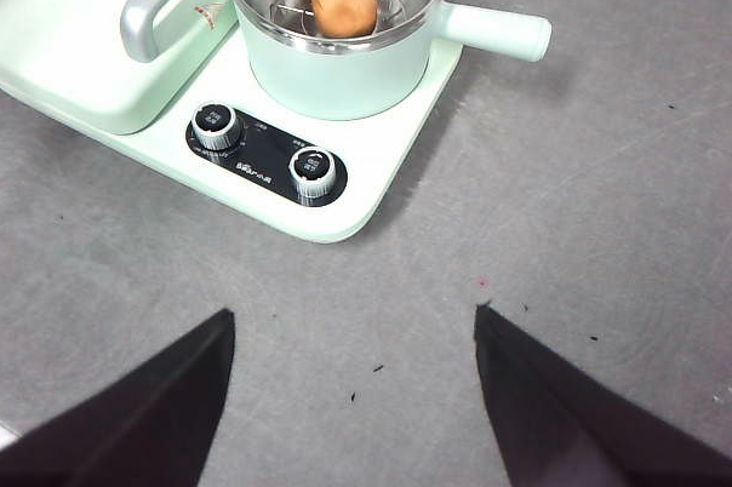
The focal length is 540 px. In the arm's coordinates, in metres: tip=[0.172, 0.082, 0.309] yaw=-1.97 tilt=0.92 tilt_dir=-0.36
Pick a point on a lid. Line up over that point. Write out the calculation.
Lid: at (46, 39)
Going straight down, the gripper lands at: (367, 460)
Error right in the picture ≈ -0.246 m
Error up in the picture ≈ 0.280 m
Picture right, in the arm's axes = (cos(yaw), sin(yaw)) = (cos(-1.97), sin(-1.97)) = (-0.389, -0.921)
Picture up, in the arm's axes = (-sin(yaw), cos(yaw)) = (0.921, -0.389)
Move = error right * picture right + error up * picture up = -0.246 * (-0.389, -0.921) + 0.280 * (0.921, -0.389) = (0.354, 0.118) m
Target = tip + move = (0.172, 0.082) + (0.354, 0.118) = (0.526, 0.200) m
Length of the move = sqrt(0.354^2 + 0.118^2) = 0.373 m
Lined up to begin with (within 0.02 m)? 0.373 >= 0.02, so no
